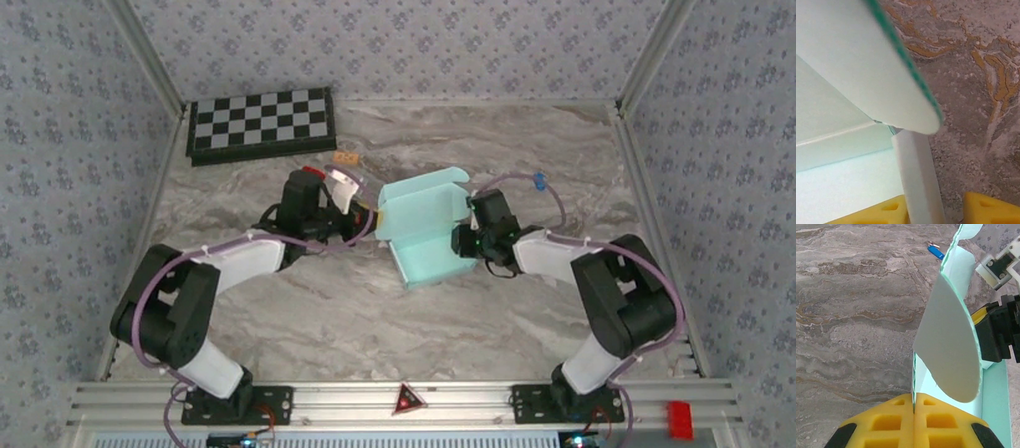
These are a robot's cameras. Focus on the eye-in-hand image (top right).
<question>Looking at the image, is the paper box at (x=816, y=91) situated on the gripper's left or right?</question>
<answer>left</answer>
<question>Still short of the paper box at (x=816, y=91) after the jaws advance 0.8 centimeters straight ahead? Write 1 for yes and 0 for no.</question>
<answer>1</answer>
